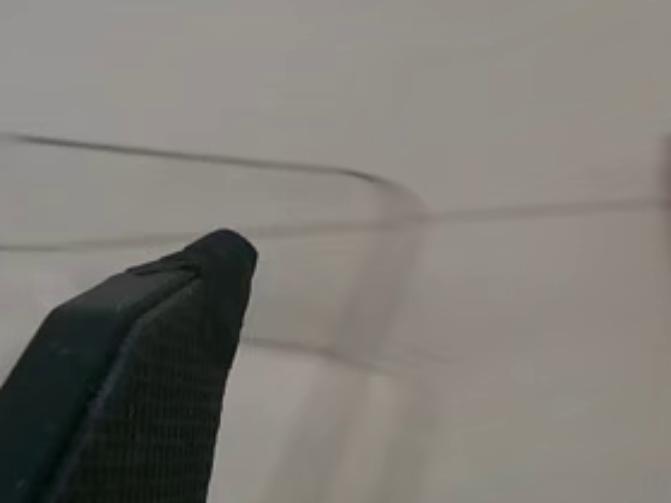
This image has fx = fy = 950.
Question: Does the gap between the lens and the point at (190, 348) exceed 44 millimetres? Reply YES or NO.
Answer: YES

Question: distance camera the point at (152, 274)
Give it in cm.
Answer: Depth: 9.2 centimetres.

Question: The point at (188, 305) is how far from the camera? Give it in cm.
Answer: Somewhere near 8.6 centimetres.

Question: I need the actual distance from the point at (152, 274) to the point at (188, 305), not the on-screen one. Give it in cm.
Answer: It's about 0.8 centimetres.

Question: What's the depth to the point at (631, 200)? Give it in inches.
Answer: That's 9.5 inches.

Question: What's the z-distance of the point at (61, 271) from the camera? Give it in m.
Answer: About 0.245 metres from the camera.

